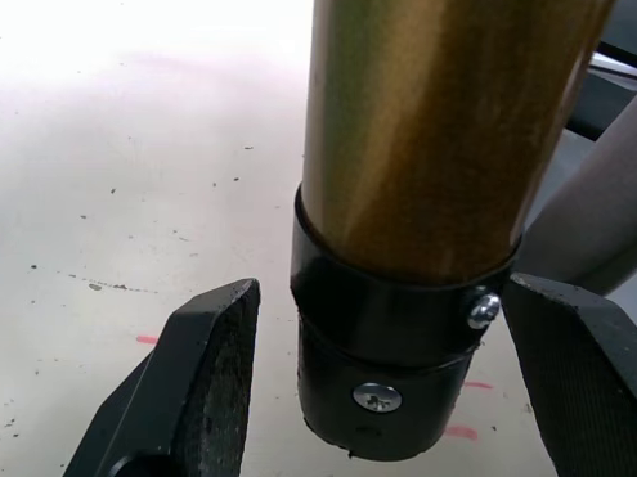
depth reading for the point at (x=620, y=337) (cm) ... 7
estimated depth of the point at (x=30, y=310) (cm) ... 16
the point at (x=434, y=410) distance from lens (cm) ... 9
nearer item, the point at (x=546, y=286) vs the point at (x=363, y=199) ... point at (x=363, y=199)
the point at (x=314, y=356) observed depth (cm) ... 8
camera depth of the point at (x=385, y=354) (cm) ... 7
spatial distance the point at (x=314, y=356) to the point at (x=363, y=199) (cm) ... 3
